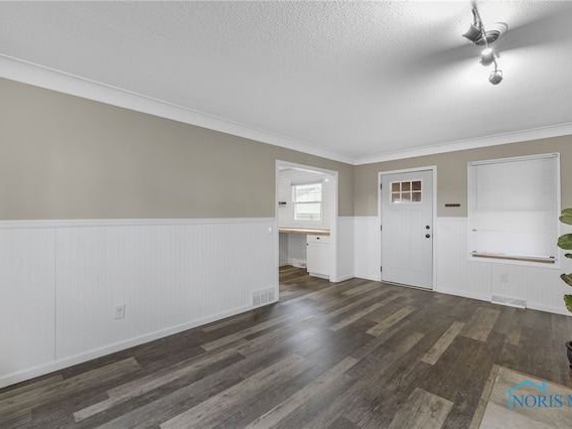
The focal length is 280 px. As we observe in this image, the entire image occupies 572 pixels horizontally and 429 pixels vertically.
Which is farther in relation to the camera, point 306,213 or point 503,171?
point 306,213

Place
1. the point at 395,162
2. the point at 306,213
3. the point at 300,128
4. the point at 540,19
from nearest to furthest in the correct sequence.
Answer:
the point at 540,19 < the point at 300,128 < the point at 395,162 < the point at 306,213

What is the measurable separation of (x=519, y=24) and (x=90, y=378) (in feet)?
13.2

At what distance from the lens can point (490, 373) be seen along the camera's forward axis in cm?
236

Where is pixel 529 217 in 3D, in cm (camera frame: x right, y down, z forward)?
(349, 3, 399)

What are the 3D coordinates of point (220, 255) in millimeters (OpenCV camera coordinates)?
(-830, 514, 3608)

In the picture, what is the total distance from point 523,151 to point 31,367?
608cm

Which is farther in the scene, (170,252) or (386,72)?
(170,252)

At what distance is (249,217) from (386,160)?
304cm

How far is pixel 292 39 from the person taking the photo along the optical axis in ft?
6.35

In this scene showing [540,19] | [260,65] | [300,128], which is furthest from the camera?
[300,128]

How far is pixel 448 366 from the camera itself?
2469mm

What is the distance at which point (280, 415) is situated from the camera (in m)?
1.90

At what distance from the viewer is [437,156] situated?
477 cm

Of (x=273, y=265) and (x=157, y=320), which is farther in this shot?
(x=273, y=265)

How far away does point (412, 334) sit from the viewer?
310cm

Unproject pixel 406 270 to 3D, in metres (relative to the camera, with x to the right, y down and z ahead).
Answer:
(2.22, 1.03, 5.18)

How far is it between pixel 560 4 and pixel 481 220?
3444mm

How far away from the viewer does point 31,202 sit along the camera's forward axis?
238 cm

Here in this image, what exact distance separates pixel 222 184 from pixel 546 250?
4.55m

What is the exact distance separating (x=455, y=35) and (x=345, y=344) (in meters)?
2.77

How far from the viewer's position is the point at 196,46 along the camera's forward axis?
2.05 meters

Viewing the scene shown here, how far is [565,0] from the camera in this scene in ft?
5.09
